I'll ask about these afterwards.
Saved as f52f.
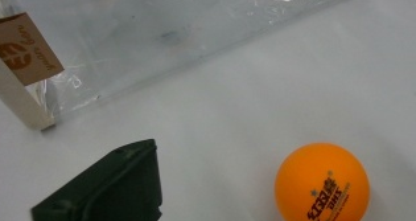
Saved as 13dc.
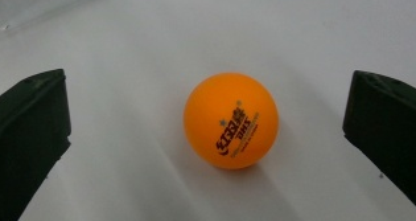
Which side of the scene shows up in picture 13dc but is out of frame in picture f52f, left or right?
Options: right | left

right

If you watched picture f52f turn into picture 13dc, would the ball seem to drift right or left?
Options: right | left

left

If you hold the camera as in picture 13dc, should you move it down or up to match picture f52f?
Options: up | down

up

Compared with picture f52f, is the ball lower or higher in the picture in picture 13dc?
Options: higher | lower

higher

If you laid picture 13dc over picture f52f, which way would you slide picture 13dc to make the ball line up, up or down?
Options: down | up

down

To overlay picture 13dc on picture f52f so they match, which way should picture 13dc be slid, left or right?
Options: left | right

right

